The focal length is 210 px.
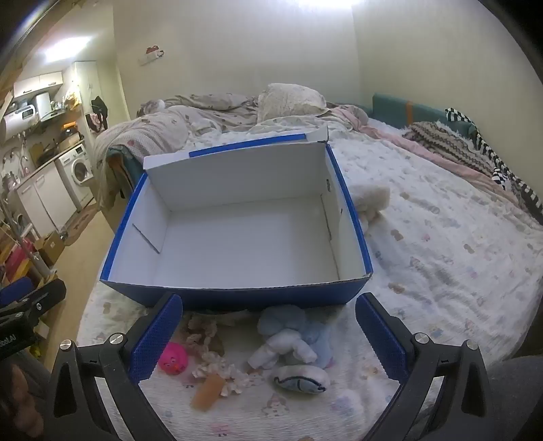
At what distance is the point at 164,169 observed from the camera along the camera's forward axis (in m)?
0.34

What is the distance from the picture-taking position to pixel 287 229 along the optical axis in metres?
0.37

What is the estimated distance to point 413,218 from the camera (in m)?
0.38

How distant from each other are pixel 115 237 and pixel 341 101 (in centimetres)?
196.1

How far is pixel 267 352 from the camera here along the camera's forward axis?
0.698 feet

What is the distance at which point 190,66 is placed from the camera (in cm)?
120.1

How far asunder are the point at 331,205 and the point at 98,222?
2191 mm

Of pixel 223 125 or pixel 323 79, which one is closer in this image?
pixel 223 125

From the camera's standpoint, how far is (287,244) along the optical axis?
1.149 feet

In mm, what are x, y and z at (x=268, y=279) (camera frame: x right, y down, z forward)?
(-3, 68, 318)

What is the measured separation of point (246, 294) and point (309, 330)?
90 mm

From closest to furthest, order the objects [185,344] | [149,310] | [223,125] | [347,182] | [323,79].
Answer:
[185,344]
[149,310]
[347,182]
[223,125]
[323,79]

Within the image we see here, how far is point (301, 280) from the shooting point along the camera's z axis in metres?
0.31

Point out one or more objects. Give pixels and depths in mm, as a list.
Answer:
- box [237,299]: 219 mm

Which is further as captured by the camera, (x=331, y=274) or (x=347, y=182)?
(x=347, y=182)

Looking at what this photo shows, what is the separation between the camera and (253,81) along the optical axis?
137.4cm

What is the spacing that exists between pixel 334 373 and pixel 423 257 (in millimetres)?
254

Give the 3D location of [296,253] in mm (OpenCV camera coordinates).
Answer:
(44, 30, 339)
